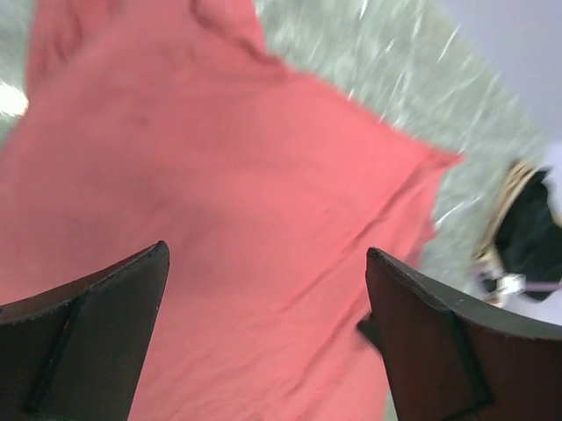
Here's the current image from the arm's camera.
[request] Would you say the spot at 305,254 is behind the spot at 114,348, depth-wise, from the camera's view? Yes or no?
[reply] yes
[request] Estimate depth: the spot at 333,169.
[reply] 15.6 inches
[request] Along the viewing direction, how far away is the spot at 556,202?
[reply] 30.5 inches
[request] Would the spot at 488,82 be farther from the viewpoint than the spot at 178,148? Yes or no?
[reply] yes
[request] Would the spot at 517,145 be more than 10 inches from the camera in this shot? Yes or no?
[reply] yes
